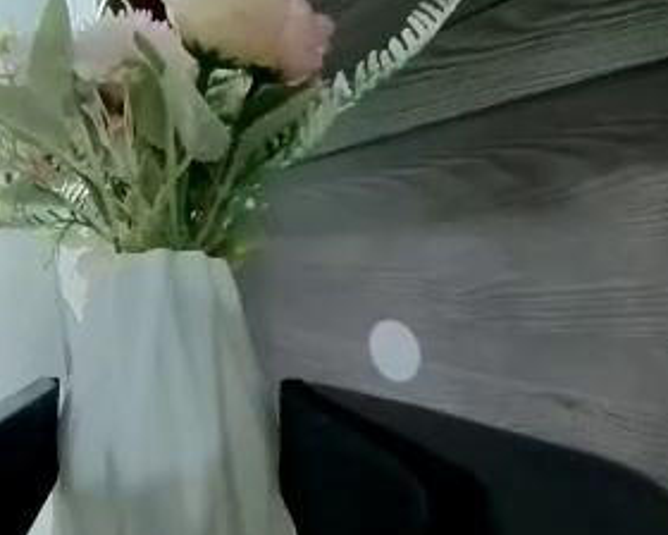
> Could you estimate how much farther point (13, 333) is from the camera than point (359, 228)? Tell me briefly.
From the camera, point (13, 333) is more distant than point (359, 228) by 37.0 centimeters.
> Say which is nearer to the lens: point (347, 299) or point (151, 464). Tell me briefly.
Of point (151, 464) and point (347, 299), the one nearer the lens is point (151, 464).
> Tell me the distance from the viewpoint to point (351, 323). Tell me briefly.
Point (351, 323) sits 33.8 centimeters from the camera.
